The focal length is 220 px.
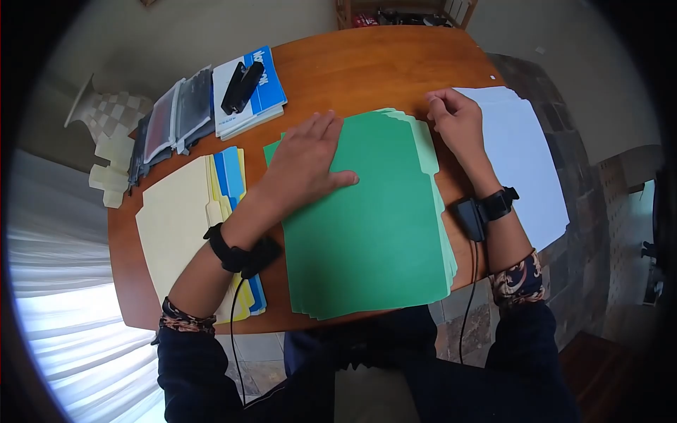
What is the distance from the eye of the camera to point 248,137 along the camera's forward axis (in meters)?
0.351

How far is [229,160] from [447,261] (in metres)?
0.404

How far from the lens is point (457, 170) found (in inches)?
12.42

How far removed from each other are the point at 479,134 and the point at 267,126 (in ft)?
1.143

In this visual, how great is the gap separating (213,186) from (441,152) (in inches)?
15.73

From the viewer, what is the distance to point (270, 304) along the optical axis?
317mm

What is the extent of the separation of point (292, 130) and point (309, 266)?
0.662ft

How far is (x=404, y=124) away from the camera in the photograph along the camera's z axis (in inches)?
12.93

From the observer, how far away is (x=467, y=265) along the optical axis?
0.997 ft

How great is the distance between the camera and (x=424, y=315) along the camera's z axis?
45.8cm

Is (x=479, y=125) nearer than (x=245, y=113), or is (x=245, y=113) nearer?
(x=479, y=125)

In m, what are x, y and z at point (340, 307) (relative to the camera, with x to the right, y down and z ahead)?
(0.001, 0.133, 0.308)

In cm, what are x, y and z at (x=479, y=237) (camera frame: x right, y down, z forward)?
(21.3, 2.7, 28.1)

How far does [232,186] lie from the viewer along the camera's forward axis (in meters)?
0.343

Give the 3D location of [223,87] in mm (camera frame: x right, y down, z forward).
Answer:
(-242, -275, 342)

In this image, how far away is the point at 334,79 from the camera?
1.127ft

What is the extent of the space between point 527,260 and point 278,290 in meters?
0.389

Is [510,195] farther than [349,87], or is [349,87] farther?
[349,87]

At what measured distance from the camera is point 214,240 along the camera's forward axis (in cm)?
23.2

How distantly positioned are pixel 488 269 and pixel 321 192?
11.84 inches
